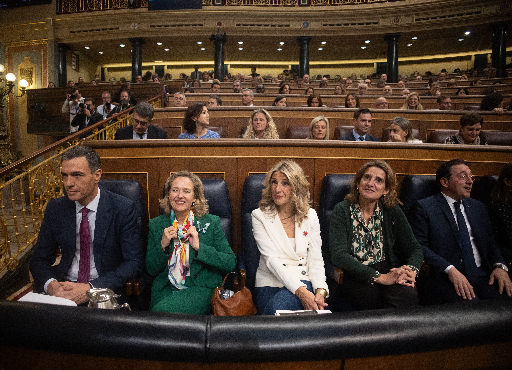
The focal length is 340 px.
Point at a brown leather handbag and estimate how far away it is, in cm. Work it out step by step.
Pixel: (233, 302)
Endpoints: (210, 301), (253, 303)
Apparent size = √((253 − 210)² + (303 − 301)²) = 43 px
Physical size ≈ 21.9 cm
Depth = focal length × physical size ÷ apparent size = 340 × 21.9 ÷ 43 = 173.2 cm
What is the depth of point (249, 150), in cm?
245.9
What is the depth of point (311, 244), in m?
2.013
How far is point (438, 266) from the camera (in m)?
2.000
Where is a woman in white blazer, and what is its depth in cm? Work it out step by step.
Pixel: (289, 244)
Endpoints: (284, 161), (292, 310)
Apparent size = √((292 − 284)² + (310 − 161)²) = 149 px
Physical size ≈ 86.3 cm
Depth = focal length × physical size ÷ apparent size = 340 × 86.3 ÷ 149 = 196.9 cm
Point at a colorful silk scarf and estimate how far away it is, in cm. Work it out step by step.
Pixel: (179, 252)
Endpoints: (176, 287), (191, 209)
Apparent size = √((191 − 176)² + (287 − 209)²) = 79 px
Physical size ≈ 43.6 cm
Depth = focal length × physical size ÷ apparent size = 340 × 43.6 ÷ 79 = 187.6 cm
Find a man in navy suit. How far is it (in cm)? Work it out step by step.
Pixel: (87, 233)
Endpoints: (81, 303), (90, 149)
Apparent size = √((90 − 81)² + (303 − 149)²) = 154 px
Physical size ≈ 84.3 cm
Depth = focal length × physical size ÷ apparent size = 340 × 84.3 ÷ 154 = 186.1 cm
